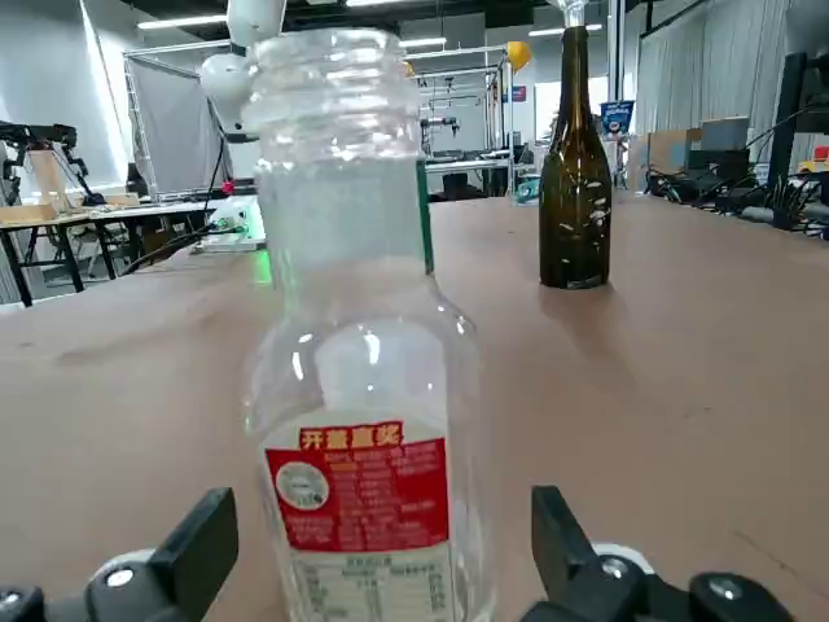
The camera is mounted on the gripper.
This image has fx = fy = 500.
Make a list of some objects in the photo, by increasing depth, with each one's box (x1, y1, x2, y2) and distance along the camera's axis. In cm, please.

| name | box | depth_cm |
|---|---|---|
| clear glass bottle | [245, 30, 495, 622] | 10.8 |
| dark brown glass bottle | [539, 26, 611, 289] | 58.6 |

